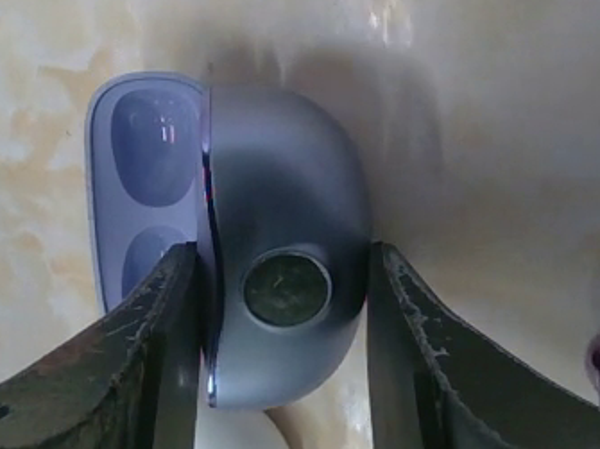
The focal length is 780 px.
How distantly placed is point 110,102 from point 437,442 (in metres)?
0.094

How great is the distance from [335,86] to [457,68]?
25 millimetres

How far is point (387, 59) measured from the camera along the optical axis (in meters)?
0.138

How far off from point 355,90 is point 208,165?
0.034 m

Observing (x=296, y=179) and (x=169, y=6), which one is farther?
(x=169, y=6)

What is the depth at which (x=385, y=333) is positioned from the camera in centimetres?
12.3

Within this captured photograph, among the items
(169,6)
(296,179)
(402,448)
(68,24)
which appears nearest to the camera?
(402,448)

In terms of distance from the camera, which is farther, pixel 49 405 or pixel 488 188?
pixel 488 188

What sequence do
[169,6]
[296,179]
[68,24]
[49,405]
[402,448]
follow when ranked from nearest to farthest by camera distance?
[49,405], [402,448], [296,179], [169,6], [68,24]

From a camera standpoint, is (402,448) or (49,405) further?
(402,448)

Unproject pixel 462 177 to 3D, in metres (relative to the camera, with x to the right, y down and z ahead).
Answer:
(0.029, -0.009, 0.139)

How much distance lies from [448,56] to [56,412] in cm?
8.8

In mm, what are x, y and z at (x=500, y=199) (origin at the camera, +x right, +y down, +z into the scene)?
(35, -5, 136)

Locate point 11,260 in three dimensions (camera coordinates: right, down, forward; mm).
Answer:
(-88, 11, 238)

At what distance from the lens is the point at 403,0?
13.2 centimetres

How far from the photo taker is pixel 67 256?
22.0 cm

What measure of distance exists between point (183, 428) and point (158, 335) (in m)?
0.023

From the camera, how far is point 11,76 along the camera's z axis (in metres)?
0.204

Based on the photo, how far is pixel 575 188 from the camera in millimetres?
128

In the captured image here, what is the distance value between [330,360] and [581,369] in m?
0.045

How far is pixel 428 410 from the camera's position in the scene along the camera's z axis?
0.084m

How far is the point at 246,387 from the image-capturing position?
0.144 metres

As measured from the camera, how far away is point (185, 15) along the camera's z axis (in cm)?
16.1
